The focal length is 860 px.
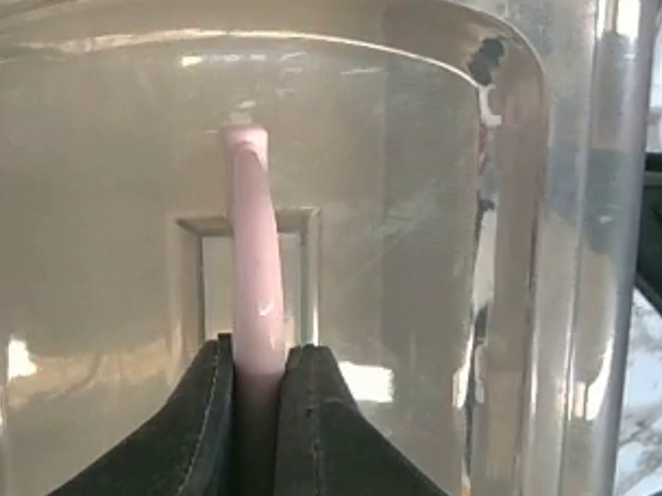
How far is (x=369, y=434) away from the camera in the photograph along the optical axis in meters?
0.10

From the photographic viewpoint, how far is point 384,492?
0.267ft

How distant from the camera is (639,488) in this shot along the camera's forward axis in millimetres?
811

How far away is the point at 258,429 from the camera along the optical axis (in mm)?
100

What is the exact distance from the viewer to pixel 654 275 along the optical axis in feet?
1.01

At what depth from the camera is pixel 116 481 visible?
0.08 meters
